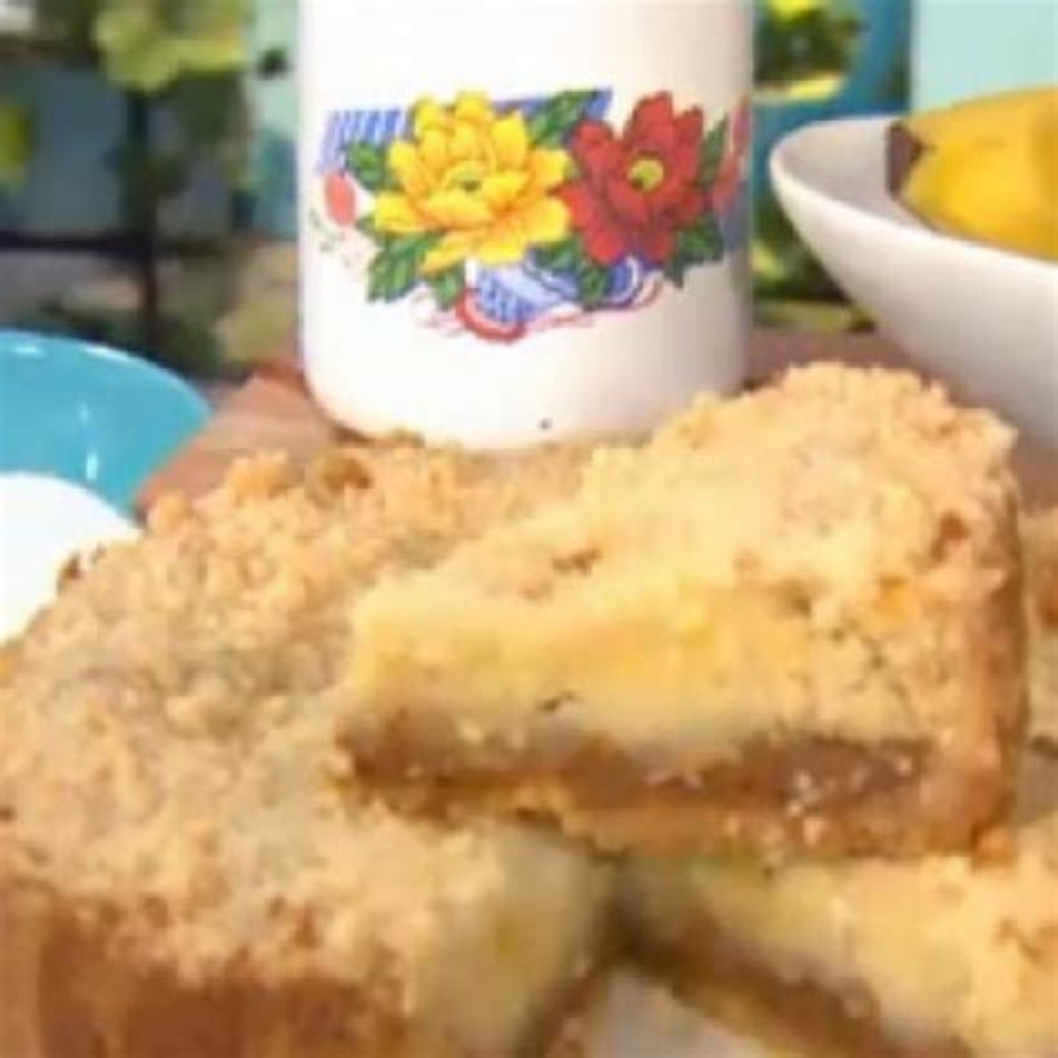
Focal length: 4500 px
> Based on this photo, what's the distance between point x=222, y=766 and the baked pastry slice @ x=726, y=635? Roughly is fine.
approximately 8 centimetres
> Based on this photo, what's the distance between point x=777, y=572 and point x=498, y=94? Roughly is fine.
approximately 16 centimetres
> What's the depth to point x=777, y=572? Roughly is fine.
approximately 71 centimetres
